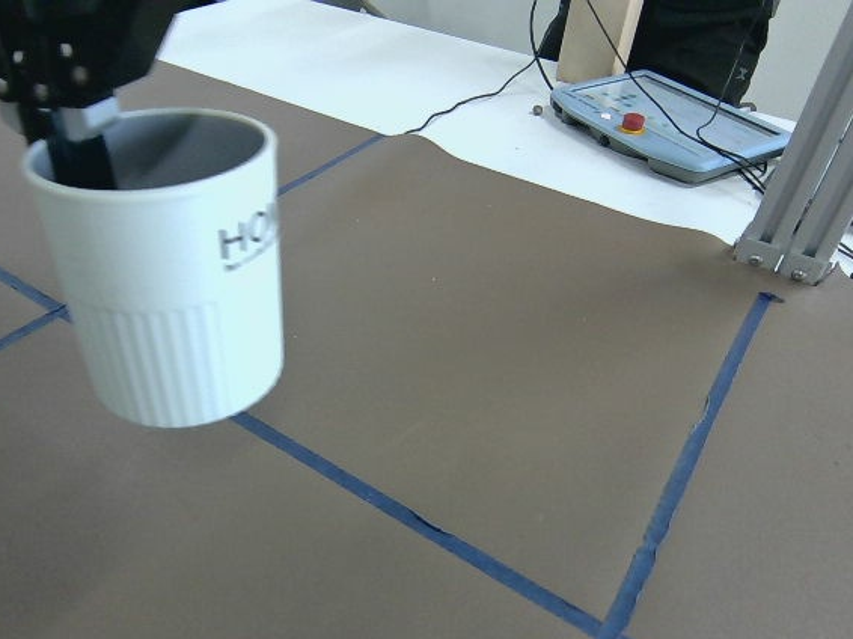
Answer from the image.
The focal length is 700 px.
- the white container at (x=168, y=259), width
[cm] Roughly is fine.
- 8 centimetres
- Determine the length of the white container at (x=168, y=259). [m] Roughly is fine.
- 0.12 metres
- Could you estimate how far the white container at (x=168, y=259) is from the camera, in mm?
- 241 millimetres
